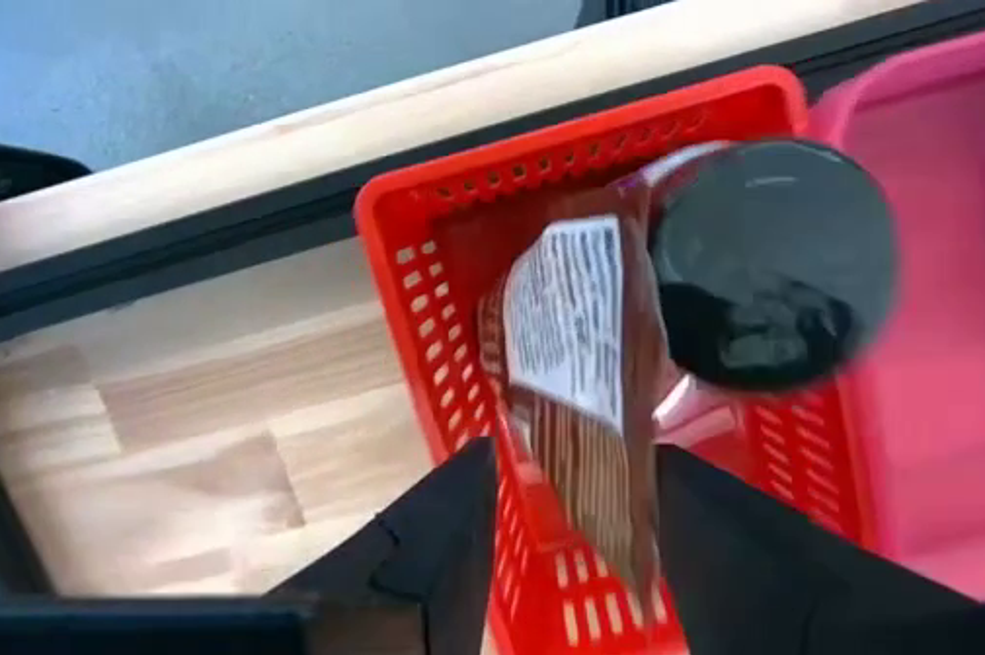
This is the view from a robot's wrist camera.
Query: Does the dark lid @ <775, 264> appear on the left or right relative to the tool tip?
Result: Right
Query: Does the small jar @ <673, 328> appear on the left or right relative to the tool tip?
Result: Right
Query: Which vertical way does the arm shift, in its camera's picture, to aim straight at the dark lid @ <775, 264>?
Result: Up
Query: In the hand cam, gripper up or down to aim squarely at the small jar @ <673, 328>?
Result: Up
Query: Estimate depth: the dark lid @ <775, 264>.
Result: 4.1 in
